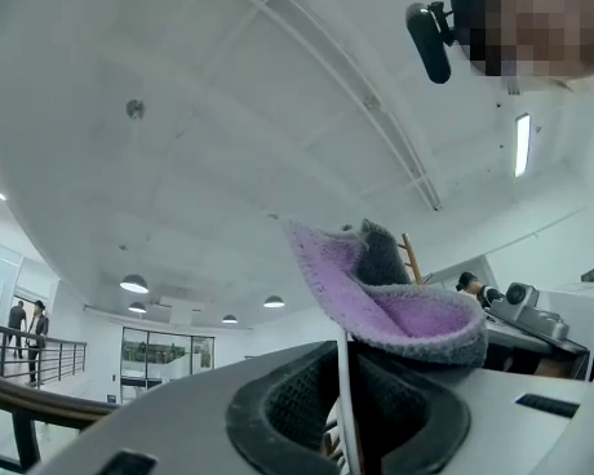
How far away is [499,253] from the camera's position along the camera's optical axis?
2337mm

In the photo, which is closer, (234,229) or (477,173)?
(477,173)

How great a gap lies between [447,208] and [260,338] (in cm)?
694.9

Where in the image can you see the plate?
(346,372)

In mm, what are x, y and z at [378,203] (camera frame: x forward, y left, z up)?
(3579, -1587, 694)

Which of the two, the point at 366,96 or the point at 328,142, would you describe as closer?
the point at 366,96

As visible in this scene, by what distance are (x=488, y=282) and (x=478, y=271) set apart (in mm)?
333

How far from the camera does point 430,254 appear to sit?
129.03 inches

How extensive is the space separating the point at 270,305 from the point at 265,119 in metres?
3.925

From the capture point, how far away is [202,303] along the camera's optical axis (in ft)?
20.025

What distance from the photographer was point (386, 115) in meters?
2.004

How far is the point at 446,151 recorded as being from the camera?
7.718 feet

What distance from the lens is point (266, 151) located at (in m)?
2.698

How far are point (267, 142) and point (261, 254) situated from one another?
9.897 ft

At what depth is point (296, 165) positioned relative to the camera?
288.9cm

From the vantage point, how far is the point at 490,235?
2.513 metres

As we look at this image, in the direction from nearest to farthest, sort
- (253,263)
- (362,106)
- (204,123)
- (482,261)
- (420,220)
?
1. (362,106)
2. (204,123)
3. (482,261)
4. (420,220)
5. (253,263)

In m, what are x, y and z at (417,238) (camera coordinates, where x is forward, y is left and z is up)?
(3.548, -2.484, 0.004)
